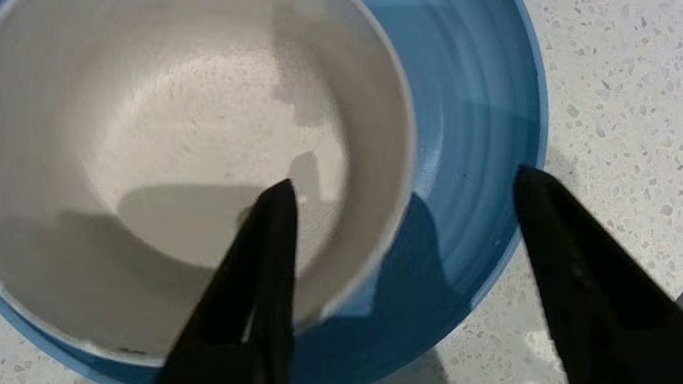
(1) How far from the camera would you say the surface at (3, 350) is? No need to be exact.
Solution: 18 cm
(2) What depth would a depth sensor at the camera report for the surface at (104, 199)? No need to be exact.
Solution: 18 cm
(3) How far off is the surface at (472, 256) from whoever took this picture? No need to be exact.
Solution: 17 cm
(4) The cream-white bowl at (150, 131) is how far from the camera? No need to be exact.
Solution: 19 cm
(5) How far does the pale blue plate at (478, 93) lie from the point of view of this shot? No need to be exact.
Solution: 18 cm
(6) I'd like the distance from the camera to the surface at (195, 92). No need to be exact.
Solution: 19 cm
